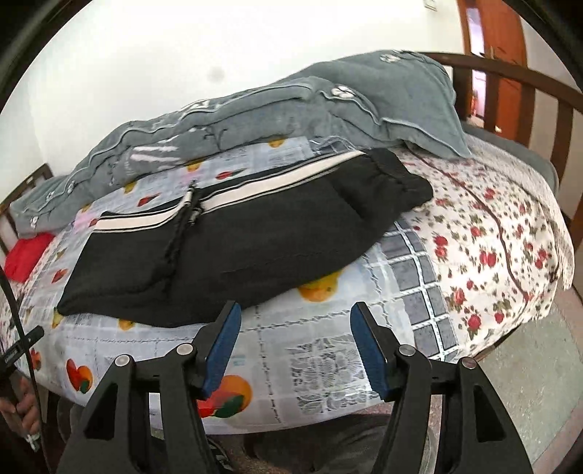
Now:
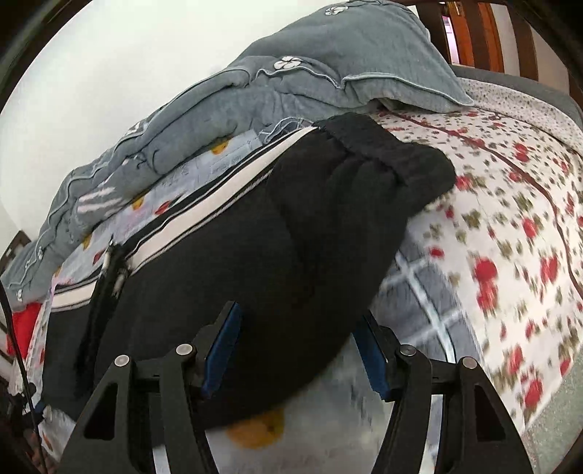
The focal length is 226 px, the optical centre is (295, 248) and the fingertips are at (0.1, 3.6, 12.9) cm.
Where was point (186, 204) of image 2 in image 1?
[261, 175]
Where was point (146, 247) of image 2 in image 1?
[220, 197]
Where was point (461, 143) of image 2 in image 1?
[449, 181]
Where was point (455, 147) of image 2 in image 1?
[444, 183]
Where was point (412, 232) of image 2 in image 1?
[405, 217]
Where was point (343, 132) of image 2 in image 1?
[380, 160]
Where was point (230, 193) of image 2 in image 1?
[302, 176]
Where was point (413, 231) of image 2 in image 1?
[406, 217]
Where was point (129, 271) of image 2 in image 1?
[202, 210]
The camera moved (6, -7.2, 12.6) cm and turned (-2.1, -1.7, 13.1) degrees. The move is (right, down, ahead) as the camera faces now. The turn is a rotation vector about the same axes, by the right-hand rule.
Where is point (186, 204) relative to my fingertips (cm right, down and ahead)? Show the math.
Match in image 1: (261, 175)
Lens distortion: too large to triangulate
Depth ≈ 25.7 cm
Right of the camera ≈ -13.8 cm
Down from the camera ≈ -5.5 cm
From the fingertips = (right, down, depth) - fingertips = (-13.8, -5.5, 25.7) - (0.1, 3.6, 12.9) = (-13.9, -9.1, 12.8) cm
Is that point where the fingertips would close? no
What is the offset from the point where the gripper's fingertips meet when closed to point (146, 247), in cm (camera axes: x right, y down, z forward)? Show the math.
Match in image 1: (220, 197)
Lens distortion: too large to triangulate
Depth ≈ 24.8 cm
Right of the camera ≈ -19.5 cm
Down from the camera ≈ -0.1 cm
From the fingertips = (right, down, depth) - fingertips = (-19.5, -0.1, 24.8) - (0.1, 3.6, 12.9) = (-19.6, -3.7, 11.9) cm
Is that point where the fingertips would close? no
